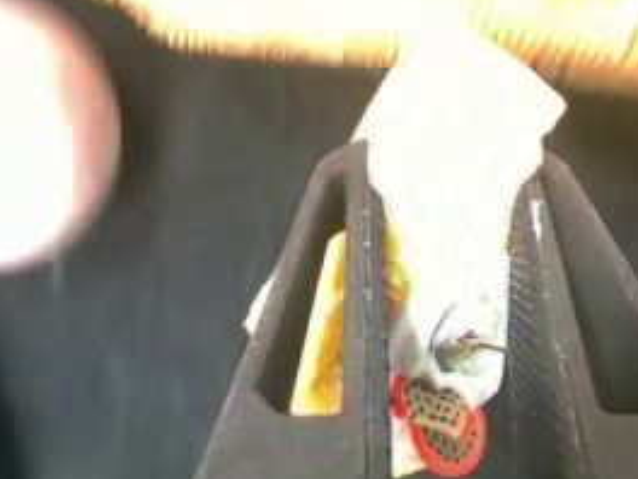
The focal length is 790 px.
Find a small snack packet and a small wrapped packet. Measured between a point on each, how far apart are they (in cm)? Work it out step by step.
Small snack packet: pixel (441, 182), depth ≈ 11.4 cm
Small wrapped packet: pixel (441, 243), depth ≈ 11.6 cm
Gap across the image ≈ 0.9 cm
Depth gap = 11.6 - 11.4 = 0.2 cm
Straight-line distance = sqrt(gap across the image^2 + depth gap^2) = sqrt(0.9^2 + 0.2^2) = 0.9 cm
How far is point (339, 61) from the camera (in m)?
0.233
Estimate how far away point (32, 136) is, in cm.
19.7
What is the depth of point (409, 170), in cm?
11.5
